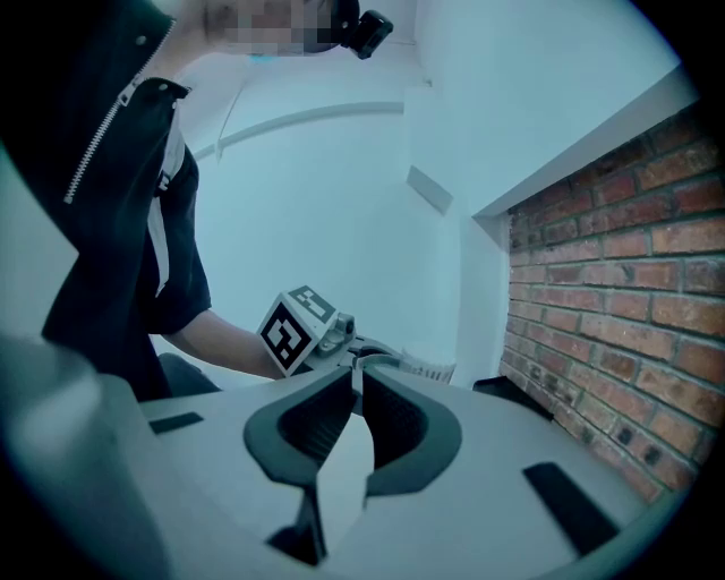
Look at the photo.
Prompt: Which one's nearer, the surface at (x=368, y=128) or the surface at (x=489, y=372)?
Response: the surface at (x=489, y=372)

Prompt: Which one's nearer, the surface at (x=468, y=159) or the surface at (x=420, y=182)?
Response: the surface at (x=468, y=159)

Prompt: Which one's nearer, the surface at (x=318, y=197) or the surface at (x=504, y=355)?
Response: the surface at (x=504, y=355)

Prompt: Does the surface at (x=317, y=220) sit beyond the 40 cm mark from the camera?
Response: yes

